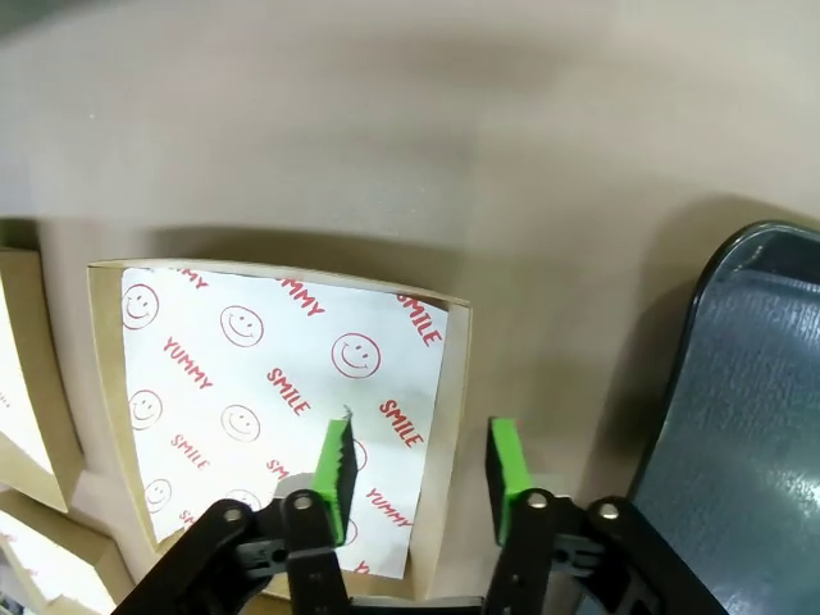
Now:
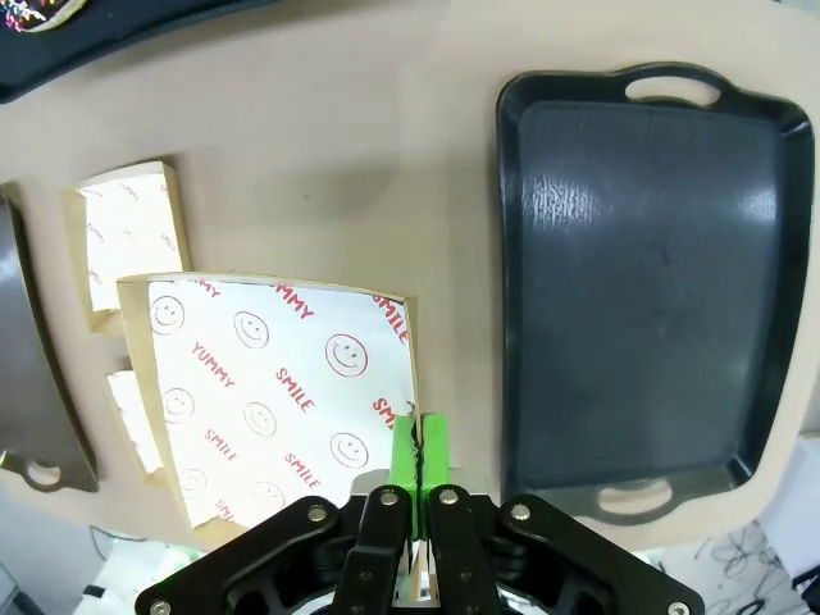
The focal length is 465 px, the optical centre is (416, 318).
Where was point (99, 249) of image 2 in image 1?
out of view
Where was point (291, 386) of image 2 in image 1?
moved
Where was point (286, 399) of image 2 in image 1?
moved
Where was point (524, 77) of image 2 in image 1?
[764, 231]
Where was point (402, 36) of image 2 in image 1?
[506, 51]
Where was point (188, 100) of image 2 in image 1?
[55, 126]
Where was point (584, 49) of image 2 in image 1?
out of view
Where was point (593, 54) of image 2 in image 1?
out of view
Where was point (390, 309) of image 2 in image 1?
moved
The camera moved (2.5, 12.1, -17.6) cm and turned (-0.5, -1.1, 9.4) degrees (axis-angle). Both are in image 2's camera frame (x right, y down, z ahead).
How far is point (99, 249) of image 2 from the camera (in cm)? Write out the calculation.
In image 1: out of view, so can't triangulate
Depth by eye ≈ 36.9 cm
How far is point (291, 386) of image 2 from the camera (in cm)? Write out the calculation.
In image 1: it moved, so can't triangulate
Depth by eye ≈ 15.4 cm
